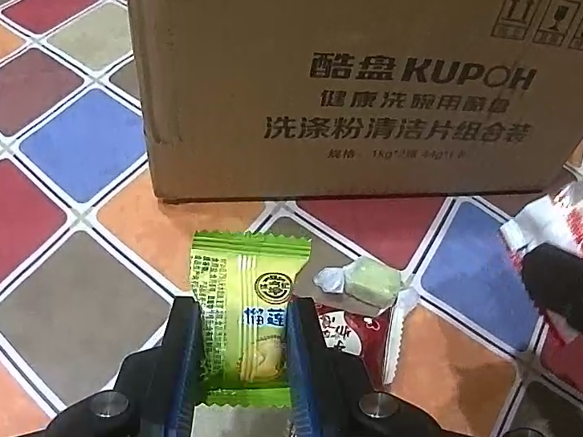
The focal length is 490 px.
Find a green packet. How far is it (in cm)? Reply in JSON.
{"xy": [241, 273], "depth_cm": 12.1}
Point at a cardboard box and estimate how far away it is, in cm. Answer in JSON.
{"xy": [352, 19], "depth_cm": 16.6}
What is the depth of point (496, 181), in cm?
25.0
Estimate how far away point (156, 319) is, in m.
0.215
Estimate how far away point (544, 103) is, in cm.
20.1
